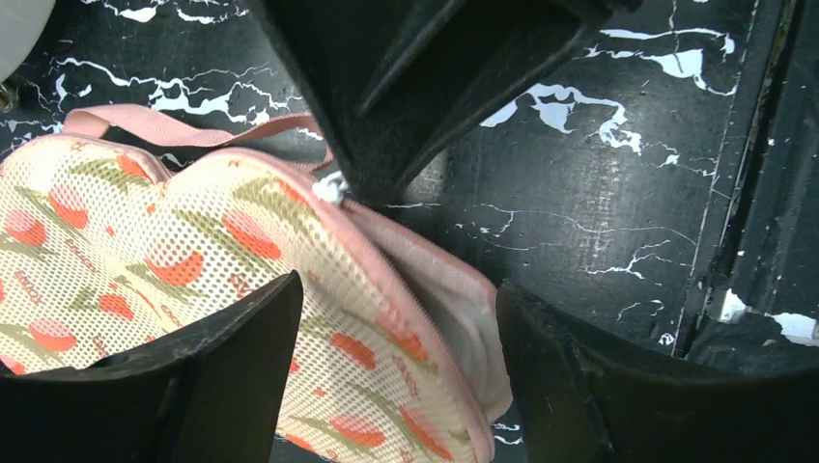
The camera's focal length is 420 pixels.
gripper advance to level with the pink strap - 13 cm.
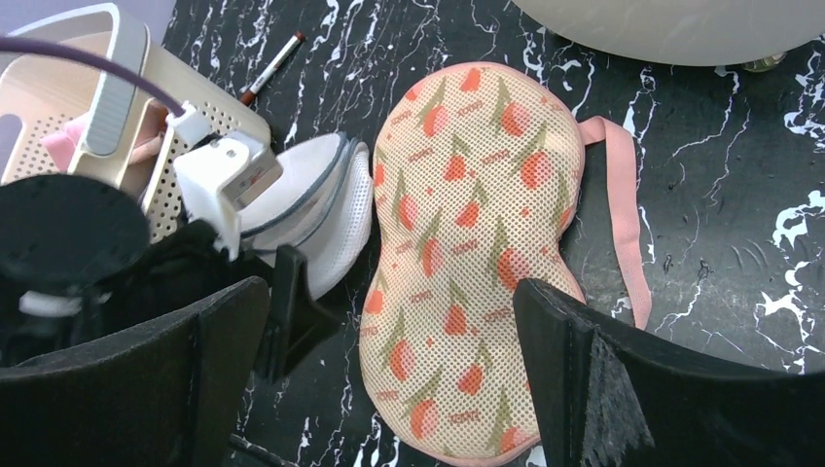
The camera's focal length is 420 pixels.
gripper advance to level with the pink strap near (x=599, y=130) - 19 cm.
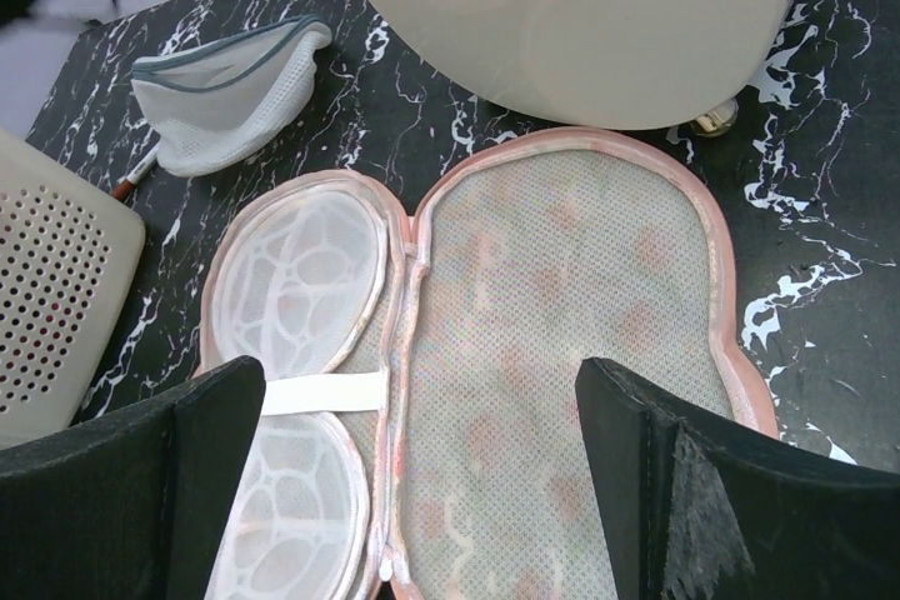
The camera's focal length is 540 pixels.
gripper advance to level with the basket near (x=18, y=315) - 17 cm.
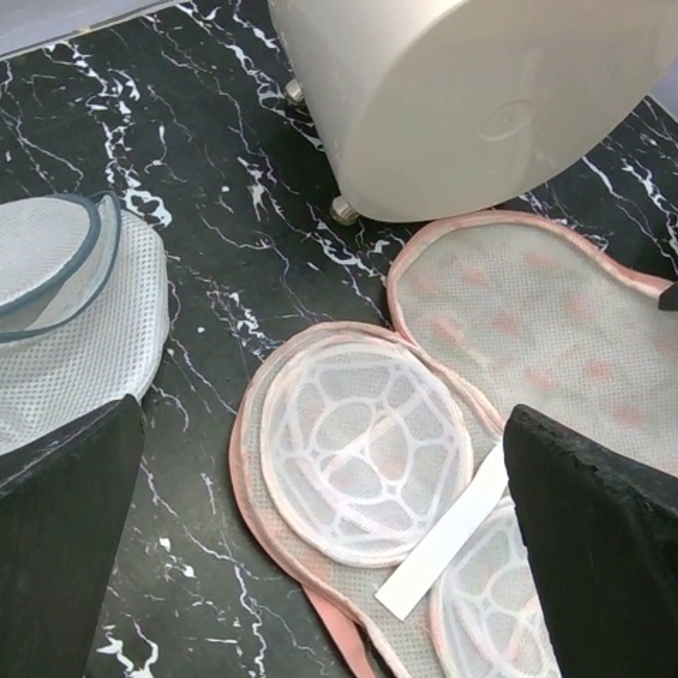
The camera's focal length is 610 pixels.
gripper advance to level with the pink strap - 2 cm.
